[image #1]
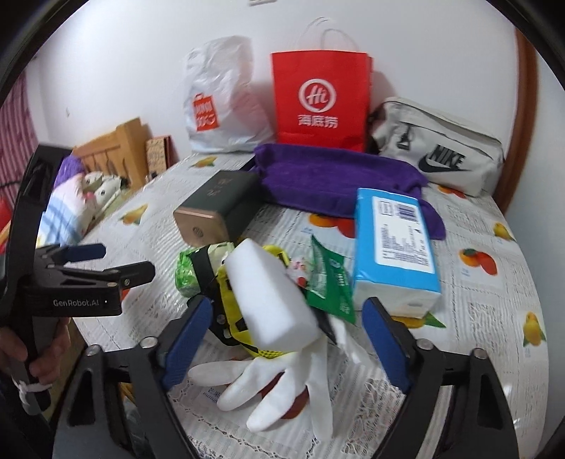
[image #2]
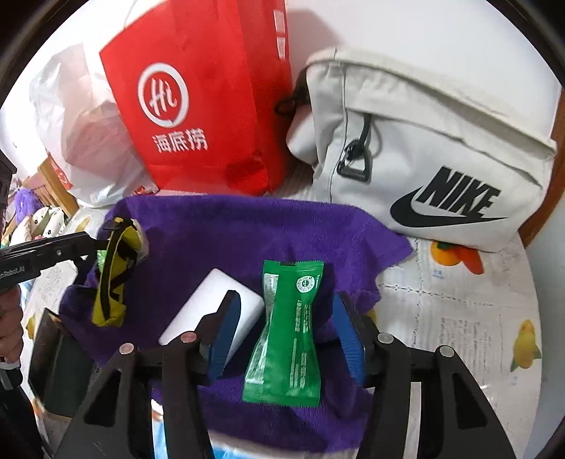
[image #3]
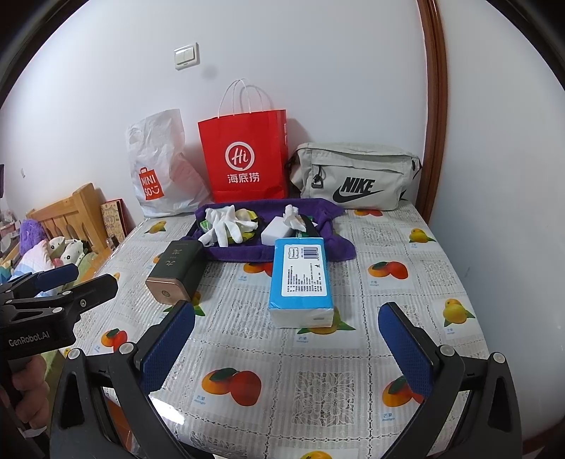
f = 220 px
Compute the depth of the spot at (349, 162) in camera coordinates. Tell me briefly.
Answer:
About 53.8 cm from the camera.
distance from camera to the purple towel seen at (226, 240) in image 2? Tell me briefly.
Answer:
It's 23.2 cm away.
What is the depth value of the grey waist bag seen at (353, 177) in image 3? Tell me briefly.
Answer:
It's about 54.2 cm away.
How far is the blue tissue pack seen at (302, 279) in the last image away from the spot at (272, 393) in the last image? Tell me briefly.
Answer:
That's roughly 17.1 cm.
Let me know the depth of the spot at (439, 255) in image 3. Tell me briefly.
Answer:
41.5 cm or so.
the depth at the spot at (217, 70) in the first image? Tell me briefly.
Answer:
It's about 38.0 cm away.
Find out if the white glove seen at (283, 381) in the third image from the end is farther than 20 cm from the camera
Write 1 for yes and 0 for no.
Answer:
0
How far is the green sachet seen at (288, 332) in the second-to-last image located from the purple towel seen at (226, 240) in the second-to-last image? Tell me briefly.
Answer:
Roughly 12.5 cm in a straight line.
